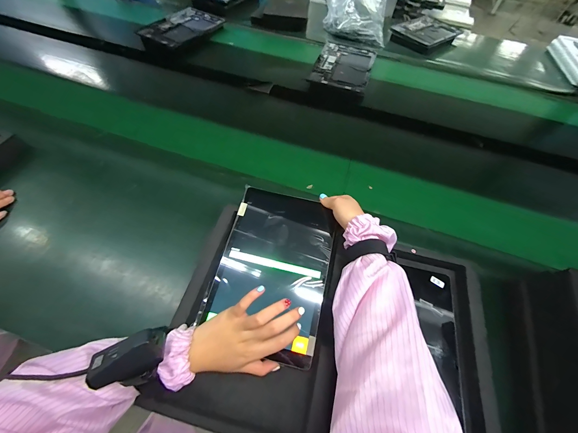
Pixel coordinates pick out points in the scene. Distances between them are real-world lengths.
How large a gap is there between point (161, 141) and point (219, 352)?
1.933ft

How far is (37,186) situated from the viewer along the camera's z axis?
0.488 meters

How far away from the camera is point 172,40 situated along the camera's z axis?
0.778m

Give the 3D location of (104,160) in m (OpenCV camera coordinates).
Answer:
(-0.392, -0.119, 0.528)

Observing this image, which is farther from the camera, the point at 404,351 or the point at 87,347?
the point at 87,347

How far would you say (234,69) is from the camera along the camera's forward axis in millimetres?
846

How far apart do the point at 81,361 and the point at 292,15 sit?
3.584 feet

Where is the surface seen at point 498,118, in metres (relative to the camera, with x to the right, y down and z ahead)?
(0.819, -0.385, 0.975)

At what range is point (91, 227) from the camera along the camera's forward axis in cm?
50.7

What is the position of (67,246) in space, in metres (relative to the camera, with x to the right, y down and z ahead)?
(-0.434, 0.059, 0.487)

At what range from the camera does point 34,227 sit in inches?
18.52

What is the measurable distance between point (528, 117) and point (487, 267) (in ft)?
2.927

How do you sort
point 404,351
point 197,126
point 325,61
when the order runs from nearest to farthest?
point 404,351, point 197,126, point 325,61

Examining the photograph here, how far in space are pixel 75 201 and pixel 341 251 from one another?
0.533 m

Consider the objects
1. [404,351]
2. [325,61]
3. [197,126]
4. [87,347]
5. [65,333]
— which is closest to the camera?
[404,351]

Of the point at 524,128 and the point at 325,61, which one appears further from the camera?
the point at 524,128

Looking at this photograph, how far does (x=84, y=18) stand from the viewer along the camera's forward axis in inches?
39.58

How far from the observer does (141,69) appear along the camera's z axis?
81.2 cm

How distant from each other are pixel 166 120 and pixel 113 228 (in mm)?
332

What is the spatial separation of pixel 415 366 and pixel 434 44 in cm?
103.9

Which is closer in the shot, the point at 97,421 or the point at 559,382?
the point at 97,421

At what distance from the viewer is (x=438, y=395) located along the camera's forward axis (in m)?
0.213

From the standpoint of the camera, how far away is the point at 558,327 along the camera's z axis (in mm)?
327
